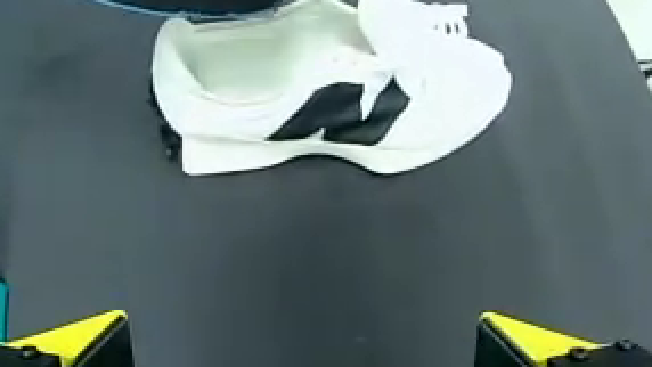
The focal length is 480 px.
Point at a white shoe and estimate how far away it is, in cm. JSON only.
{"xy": [384, 83], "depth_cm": 33.3}
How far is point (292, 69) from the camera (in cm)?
33.0
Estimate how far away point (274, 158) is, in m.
0.369
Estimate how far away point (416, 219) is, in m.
0.368
